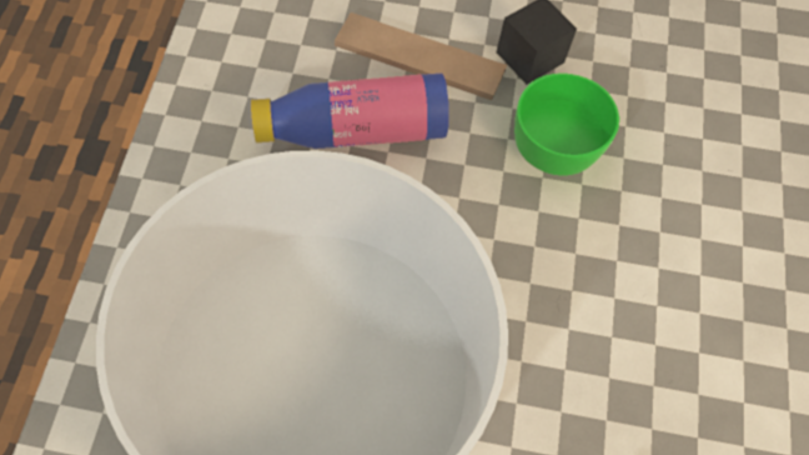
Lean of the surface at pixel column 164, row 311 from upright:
8 deg
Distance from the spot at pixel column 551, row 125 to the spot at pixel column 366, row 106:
140 mm
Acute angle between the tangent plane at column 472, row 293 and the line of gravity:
4 deg
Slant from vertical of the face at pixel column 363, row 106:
63 deg
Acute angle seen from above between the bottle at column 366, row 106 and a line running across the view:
7 deg
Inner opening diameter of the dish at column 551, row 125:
67 mm
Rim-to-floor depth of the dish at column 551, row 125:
24 mm
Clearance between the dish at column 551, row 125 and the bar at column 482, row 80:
24 mm
